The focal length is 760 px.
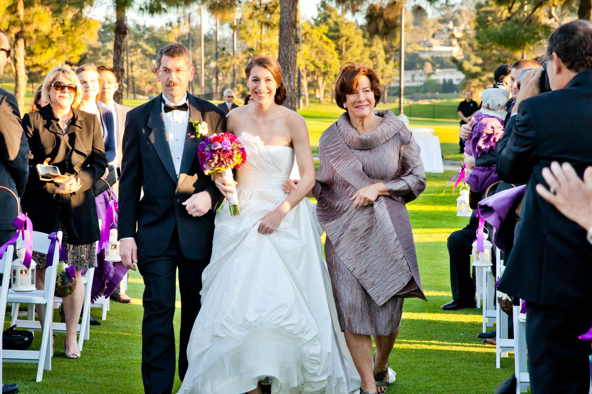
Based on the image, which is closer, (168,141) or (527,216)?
(527,216)

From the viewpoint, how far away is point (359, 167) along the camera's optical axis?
5.06 metres

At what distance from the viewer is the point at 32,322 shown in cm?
633

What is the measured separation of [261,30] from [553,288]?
21161 mm

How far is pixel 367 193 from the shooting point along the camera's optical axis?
16.2ft

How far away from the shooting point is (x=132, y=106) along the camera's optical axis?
2201 inches

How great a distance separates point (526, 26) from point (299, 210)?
11.9 metres

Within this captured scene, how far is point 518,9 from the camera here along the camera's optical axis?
15.8 meters

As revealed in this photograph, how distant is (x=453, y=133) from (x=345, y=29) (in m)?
36.3

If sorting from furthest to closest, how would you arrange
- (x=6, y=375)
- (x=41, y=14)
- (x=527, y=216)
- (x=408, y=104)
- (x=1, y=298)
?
(x=408, y=104) > (x=41, y=14) > (x=6, y=375) > (x=1, y=298) > (x=527, y=216)

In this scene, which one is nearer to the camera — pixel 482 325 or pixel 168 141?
pixel 168 141

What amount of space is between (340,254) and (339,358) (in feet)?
2.20

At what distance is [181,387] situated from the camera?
477 cm

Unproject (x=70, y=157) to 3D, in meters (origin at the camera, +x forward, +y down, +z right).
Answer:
(5.96, -0.31, -1.77)

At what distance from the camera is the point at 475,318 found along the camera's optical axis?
7641 millimetres

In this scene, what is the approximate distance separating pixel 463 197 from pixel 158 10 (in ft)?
38.2

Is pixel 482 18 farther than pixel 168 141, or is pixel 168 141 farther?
pixel 482 18

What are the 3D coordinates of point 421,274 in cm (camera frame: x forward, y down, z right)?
(990, 99, 162)

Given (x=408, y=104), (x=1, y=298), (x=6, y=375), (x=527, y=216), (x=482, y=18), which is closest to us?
(x=527, y=216)

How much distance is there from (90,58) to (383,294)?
2978 inches

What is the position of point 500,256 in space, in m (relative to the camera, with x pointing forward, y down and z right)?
(6.17, 0.48, 1.63)

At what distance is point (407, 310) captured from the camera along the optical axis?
26.3ft

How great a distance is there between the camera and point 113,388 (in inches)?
209
